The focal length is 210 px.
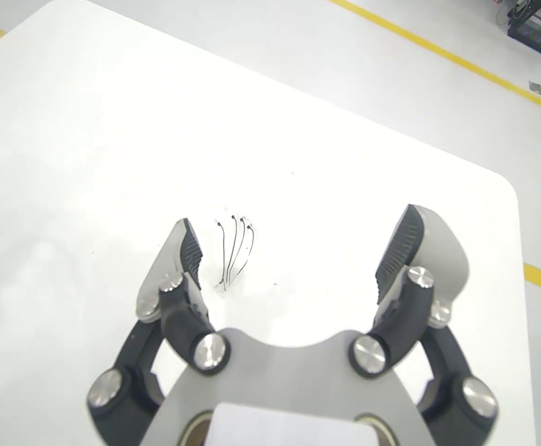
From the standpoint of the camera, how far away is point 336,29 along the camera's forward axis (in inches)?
53.95

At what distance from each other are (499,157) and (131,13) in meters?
2.55

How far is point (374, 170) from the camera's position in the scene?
1.241 feet

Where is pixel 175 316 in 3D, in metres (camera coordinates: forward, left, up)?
(0.075, 0.030, -0.030)

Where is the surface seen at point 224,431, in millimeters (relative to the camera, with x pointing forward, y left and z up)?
(47, 9, -42)

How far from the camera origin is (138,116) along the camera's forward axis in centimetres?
35.8

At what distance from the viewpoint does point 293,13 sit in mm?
1367

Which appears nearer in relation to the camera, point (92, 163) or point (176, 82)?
point (92, 163)

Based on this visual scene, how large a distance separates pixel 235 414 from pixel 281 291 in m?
0.28

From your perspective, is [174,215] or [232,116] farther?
[232,116]

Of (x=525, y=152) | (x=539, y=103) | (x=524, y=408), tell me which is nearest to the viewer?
(x=524, y=408)

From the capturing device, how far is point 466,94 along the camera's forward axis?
53.08 inches

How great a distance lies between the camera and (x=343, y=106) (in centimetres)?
122.6

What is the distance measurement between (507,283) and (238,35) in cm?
175.2

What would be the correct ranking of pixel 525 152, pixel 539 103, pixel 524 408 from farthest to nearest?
pixel 539 103 → pixel 525 152 → pixel 524 408

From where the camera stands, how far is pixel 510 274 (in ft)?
1.18

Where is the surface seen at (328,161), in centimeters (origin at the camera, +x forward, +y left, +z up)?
(37.3, -11.0, 11.7)

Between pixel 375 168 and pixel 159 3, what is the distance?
1.80 m

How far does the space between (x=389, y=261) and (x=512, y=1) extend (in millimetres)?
3490

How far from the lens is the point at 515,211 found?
39.0 cm

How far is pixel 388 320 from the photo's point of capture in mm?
66

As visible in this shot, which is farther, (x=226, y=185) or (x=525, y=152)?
(x=525, y=152)

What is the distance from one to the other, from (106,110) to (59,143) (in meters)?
0.08
